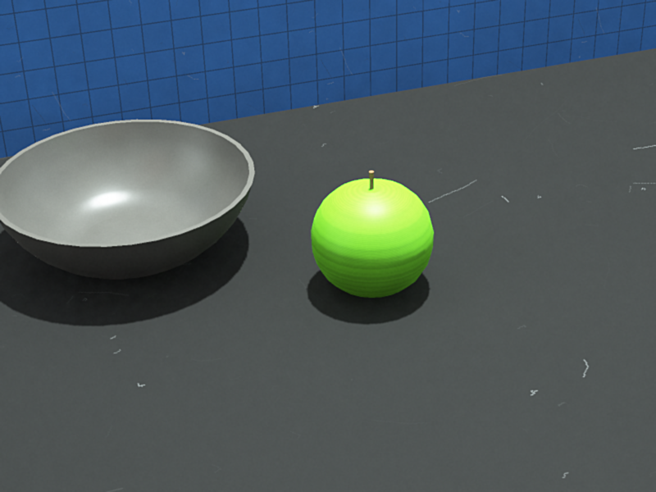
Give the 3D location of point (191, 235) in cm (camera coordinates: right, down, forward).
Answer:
(-7.3, -0.5, 68.5)

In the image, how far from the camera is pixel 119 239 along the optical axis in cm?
75.7

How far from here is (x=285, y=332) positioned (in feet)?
2.225

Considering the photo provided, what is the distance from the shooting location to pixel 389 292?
0.686m

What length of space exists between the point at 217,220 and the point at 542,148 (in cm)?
26.1

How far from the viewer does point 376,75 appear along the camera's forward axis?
3.800ft

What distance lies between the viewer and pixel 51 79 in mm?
1062

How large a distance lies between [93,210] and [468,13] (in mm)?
499

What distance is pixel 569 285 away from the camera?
27.90 inches

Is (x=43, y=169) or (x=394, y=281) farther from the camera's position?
(x=43, y=169)

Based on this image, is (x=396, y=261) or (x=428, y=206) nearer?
(x=396, y=261)

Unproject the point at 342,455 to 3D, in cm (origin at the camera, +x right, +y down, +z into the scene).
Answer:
(0.7, 9.7, 59.3)

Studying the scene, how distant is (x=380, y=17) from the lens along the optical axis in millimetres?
1131

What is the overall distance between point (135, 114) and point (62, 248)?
0.443 metres

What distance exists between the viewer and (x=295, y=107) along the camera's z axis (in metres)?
1.148

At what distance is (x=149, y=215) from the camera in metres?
0.780

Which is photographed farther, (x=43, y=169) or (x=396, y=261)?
(x=43, y=169)

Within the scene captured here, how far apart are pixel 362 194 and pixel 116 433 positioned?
18.0cm

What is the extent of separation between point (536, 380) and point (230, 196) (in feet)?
0.736

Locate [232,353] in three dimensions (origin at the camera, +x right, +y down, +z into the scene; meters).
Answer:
(-0.050, 0.056, 0.663)

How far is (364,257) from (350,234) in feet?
0.047
